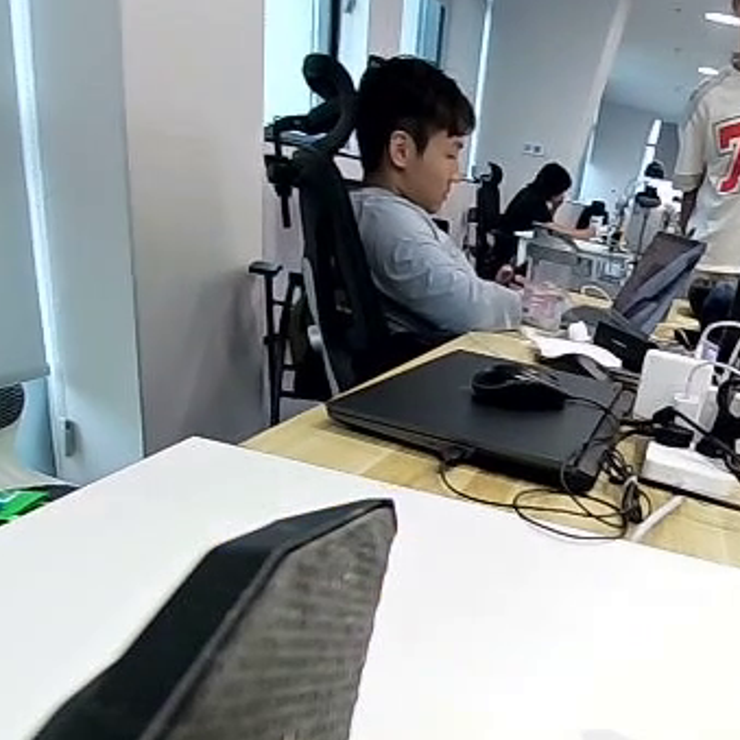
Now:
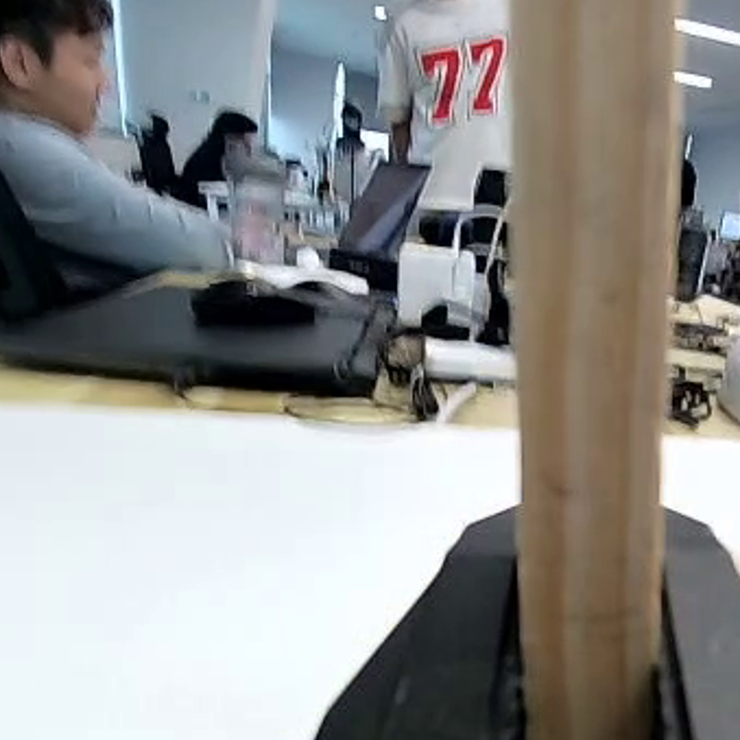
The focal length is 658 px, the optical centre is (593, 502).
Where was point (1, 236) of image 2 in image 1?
[356, 292]
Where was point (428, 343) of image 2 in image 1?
[650, 448]
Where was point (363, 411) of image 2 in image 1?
[576, 510]
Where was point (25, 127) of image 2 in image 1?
[391, 203]
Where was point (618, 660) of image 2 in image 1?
moved
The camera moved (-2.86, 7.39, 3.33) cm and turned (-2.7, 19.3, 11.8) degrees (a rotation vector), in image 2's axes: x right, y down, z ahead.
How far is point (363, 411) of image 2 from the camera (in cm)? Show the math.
Match in image 1: (576, 510)
Lens distortion: small
Corrected for the turn = (576, 510) rotated by (2.7, -19.3, -11.8) degrees = (344, 506)
Parallax in y = 506 - 411 = 95 px
Pixels from centre = 506 - 502 = 4 px
Depth = (focal length * move down - pixels from centre * move ahead) / parallax = (658 * 7.39 - 4 * 3.33) / 95 = (4862.62 - 13.32) / 95 = 4849.3 / 95 = 51.0 cm
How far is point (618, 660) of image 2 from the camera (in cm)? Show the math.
Match in image 1: it moved, so can't triangulate
Estimated depth: about 6.0 cm
